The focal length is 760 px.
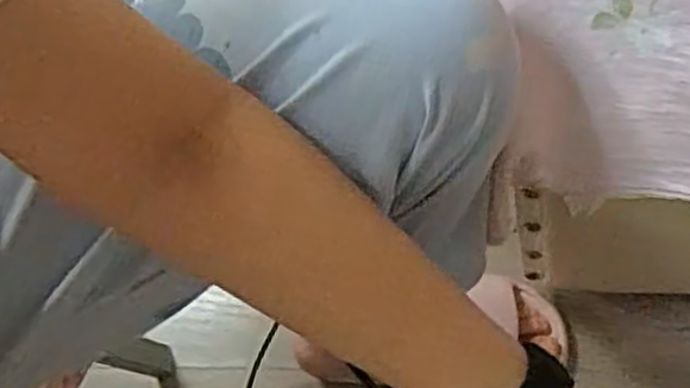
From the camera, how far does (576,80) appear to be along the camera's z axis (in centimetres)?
44.8

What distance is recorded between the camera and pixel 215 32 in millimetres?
362

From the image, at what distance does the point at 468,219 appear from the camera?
47.4 cm

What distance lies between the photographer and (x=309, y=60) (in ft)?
1.117

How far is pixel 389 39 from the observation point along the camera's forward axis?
1.078 feet

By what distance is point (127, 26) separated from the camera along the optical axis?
0.304 m

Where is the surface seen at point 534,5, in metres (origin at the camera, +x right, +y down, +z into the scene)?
(0.111, -0.111, 0.424)

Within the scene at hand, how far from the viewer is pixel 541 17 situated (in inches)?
16.82

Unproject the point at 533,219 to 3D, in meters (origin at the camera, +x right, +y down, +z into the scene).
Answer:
(0.155, 0.021, 0.605)

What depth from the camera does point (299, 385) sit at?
77.8 centimetres

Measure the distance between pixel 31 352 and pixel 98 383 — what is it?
40.2 cm

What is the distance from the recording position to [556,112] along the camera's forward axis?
0.465m

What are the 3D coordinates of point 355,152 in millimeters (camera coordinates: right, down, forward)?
(7, -20, 357)
